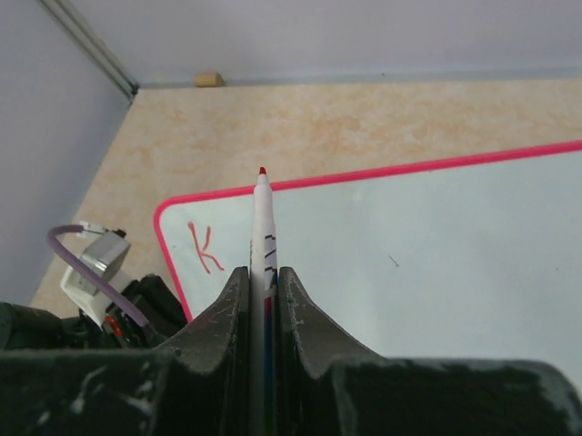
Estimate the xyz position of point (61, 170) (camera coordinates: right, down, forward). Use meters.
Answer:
(-0.434, -0.090, 0.725)

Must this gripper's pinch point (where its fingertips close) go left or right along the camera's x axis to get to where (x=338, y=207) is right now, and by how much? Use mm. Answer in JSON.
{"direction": "right", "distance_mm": 42}

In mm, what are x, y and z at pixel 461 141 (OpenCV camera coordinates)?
(227, -102, 531)

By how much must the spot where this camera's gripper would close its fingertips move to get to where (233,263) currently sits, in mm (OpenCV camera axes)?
(-39, 16, 173)

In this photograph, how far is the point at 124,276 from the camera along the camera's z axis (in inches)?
14.20

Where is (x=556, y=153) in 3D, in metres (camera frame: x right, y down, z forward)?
(0.170, -0.042, 0.255)

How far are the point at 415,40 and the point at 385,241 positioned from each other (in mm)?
409

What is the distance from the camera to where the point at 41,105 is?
0.676m

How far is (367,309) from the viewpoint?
12.02 inches

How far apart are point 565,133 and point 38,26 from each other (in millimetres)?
822

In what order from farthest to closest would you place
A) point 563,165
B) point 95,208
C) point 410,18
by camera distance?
point 95,208, point 410,18, point 563,165

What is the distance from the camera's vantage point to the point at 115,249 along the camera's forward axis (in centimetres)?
32.5

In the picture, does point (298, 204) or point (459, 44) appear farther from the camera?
point (459, 44)

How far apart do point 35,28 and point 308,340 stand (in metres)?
0.804

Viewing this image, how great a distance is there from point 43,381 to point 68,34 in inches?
33.80

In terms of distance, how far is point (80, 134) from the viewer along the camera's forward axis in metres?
0.755

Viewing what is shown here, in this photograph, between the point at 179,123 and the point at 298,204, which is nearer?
the point at 298,204

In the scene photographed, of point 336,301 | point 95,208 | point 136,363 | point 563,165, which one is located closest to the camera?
point 136,363

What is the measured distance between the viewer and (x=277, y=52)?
2.154 ft

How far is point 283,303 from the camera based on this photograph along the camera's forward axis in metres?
0.104

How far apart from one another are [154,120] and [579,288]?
698 mm

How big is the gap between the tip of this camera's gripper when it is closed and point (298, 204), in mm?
135

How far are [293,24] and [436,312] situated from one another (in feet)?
1.591

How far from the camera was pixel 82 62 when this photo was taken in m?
0.742

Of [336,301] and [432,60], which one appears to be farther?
[432,60]

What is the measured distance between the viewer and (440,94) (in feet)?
1.885

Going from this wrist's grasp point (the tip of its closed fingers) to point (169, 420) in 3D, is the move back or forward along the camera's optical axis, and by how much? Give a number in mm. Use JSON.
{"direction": "back", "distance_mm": 116}
